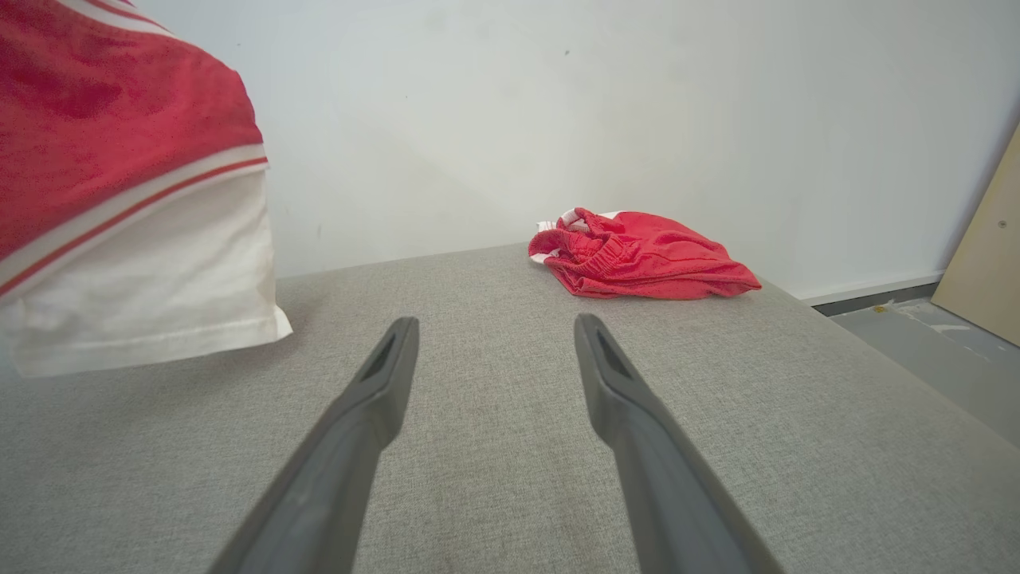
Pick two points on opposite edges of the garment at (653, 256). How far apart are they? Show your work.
Real size ≈ 18.6 cm
Edge pixels: (528, 249), (737, 262)
Size in the image = sqrt((737 - 528)^2 + (262 - 249)^2) = 209 px
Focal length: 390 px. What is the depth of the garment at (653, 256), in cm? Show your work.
Distance from the camera = focal length * real size / size in the image = 390 * 18.6 / 209 = 34.7 cm
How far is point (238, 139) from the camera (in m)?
0.238
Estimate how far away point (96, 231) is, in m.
0.194
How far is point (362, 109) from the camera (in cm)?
51.7
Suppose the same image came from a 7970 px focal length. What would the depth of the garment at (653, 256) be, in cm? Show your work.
Distance from the camera = focal length * real size / size in the image = 7970 * 18.6 / 209 = 709.3 cm
